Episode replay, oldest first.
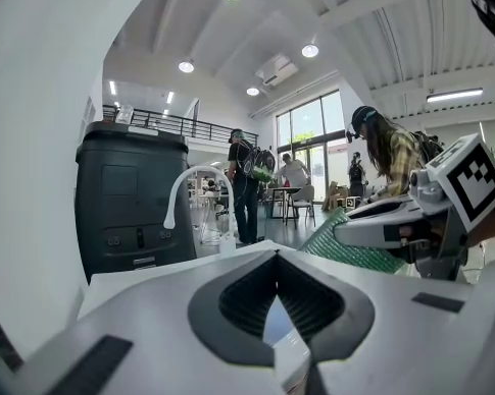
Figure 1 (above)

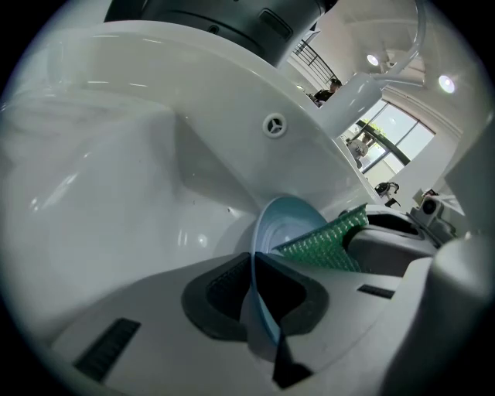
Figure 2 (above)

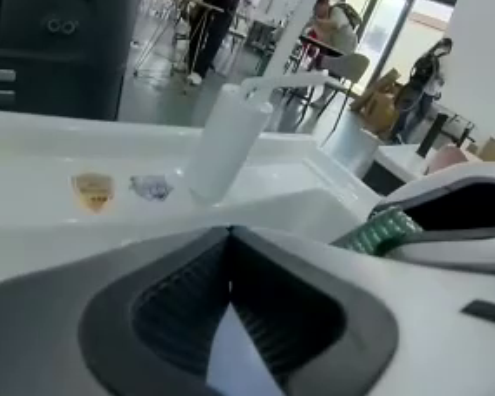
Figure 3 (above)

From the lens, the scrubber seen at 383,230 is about 0.12 meters away.
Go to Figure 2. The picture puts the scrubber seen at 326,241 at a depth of 0.08 meters.
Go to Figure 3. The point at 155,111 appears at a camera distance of 1.47 meters.
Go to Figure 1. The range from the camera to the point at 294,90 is 4.55 meters.
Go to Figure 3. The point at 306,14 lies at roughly 0.19 meters from the camera.
